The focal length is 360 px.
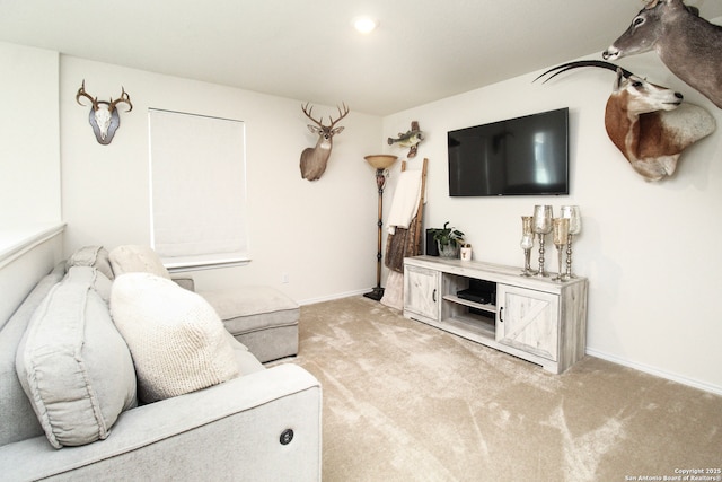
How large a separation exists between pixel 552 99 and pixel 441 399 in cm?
258

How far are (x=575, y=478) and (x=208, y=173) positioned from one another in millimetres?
3566

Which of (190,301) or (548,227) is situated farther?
(548,227)

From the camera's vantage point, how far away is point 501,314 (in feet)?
9.61

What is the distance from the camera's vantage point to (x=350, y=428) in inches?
75.9

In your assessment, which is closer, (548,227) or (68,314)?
(68,314)

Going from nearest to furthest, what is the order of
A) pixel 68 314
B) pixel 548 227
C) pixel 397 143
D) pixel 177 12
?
pixel 68 314, pixel 177 12, pixel 548 227, pixel 397 143

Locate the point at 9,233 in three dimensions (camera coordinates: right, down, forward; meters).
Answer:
(-1.83, -0.04, 1.89)

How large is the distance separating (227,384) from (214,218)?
277 cm

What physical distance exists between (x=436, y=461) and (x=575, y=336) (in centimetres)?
168

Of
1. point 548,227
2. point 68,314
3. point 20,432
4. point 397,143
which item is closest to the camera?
point 20,432

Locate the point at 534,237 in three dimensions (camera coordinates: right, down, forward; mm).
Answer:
(1493, -29, 3125)

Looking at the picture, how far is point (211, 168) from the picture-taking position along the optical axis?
3.57 meters

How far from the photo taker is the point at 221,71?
319cm

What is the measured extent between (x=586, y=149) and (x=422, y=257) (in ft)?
5.76

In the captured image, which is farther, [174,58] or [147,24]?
[174,58]

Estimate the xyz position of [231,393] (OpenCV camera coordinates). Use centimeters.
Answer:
(-38, 45, 107)

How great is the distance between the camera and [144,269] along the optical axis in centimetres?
230

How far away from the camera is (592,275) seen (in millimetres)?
2869

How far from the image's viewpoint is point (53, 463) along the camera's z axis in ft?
2.62

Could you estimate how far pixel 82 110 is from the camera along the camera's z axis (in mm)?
2947

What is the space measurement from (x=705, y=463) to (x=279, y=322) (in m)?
2.48

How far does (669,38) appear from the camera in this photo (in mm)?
1798
